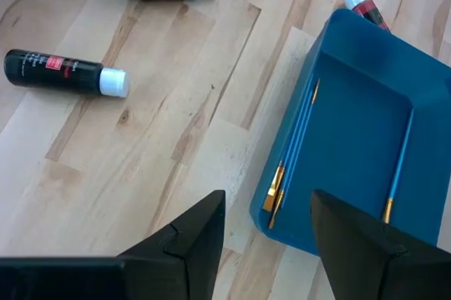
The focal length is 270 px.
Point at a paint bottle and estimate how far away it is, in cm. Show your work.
Position in the image: (34, 69)
Endpoints: (64, 89), (68, 59)
Span in pixels = √((68 − 64)² + (89 − 59)²) = 30 px
Physical span ≈ 2.9 cm
Depth = focal length × physical span ÷ span in pixels = 270 × 2.9 ÷ 30 = 26.1 cm
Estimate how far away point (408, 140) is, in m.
0.35
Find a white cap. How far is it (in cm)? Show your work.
Position in the image: (114, 77)
Endpoints: (112, 96), (116, 69)
Span in pixels = √((116 − 112)² + (96 − 69)²) = 27 px
Physical span ≈ 2.7 cm
Depth = focal length × physical span ÷ span in pixels = 270 × 2.7 ÷ 27 = 27.0 cm
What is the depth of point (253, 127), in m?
0.31
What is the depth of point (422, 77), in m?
0.33
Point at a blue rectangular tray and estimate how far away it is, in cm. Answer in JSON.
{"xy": [385, 82], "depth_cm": 36.1}
